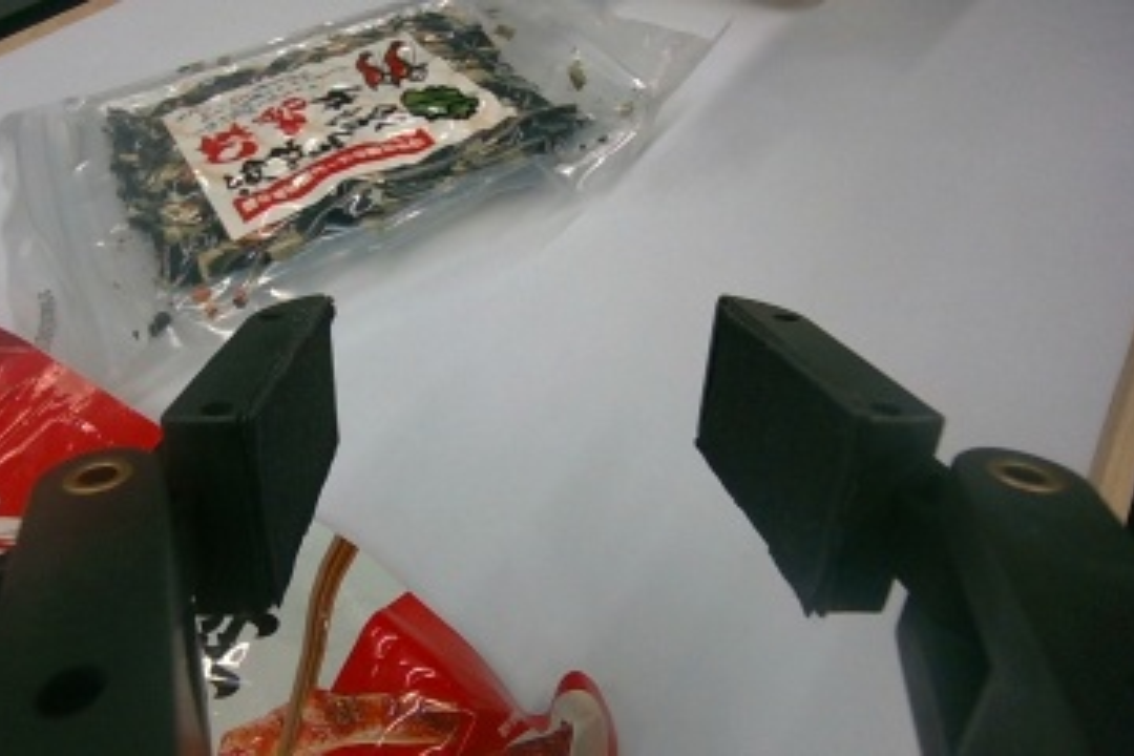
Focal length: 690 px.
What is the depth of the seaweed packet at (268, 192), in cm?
27.0
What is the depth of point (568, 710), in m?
0.136
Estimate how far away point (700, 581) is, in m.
0.165
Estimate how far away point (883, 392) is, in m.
0.080
